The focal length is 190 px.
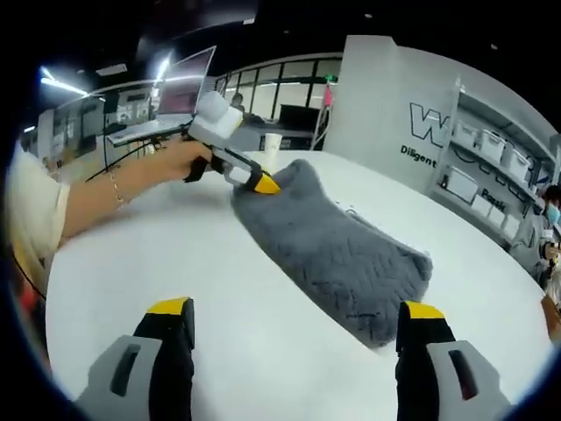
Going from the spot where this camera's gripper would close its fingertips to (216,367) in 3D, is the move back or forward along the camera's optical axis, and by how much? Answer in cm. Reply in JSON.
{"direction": "back", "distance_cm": 2.3}

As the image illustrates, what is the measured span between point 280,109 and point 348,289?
4.57 m

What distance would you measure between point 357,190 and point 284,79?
14.645 feet

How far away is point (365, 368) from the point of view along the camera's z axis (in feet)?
0.39

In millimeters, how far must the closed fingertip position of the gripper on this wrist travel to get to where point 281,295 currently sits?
68

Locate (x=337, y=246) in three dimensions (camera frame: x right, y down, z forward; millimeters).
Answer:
(61, 36, 231)

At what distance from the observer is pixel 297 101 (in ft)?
11.48

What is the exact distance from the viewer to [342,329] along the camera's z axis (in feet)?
0.52

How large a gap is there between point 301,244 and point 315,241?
20 mm

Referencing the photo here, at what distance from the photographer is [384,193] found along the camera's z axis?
1.891 feet

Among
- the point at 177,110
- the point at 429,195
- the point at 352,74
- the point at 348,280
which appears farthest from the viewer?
the point at 352,74

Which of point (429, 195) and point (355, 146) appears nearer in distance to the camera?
point (429, 195)

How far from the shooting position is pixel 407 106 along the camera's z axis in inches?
69.54

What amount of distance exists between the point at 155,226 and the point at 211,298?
16.3 centimetres

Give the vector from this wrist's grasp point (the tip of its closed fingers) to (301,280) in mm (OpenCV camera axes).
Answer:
(2, 14, 71)

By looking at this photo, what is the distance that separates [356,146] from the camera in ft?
7.83

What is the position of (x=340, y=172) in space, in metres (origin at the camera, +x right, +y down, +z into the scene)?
(0.197, -0.181, 0.695)

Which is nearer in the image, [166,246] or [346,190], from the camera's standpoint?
[166,246]

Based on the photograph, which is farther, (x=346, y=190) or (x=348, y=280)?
(x=346, y=190)

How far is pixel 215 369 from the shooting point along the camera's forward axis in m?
0.10

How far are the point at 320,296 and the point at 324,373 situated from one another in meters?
0.08

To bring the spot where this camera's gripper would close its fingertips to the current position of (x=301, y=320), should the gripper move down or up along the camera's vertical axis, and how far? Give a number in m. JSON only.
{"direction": "down", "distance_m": 0.045}

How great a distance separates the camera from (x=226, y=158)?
25.2cm

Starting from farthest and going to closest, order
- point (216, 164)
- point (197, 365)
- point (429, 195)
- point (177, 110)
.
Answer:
1. point (429, 195)
2. point (177, 110)
3. point (216, 164)
4. point (197, 365)

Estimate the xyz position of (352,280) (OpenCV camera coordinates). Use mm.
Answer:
(68, 68, 187)

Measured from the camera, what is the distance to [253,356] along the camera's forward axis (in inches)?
4.82

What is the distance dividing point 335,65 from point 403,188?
341.2 centimetres
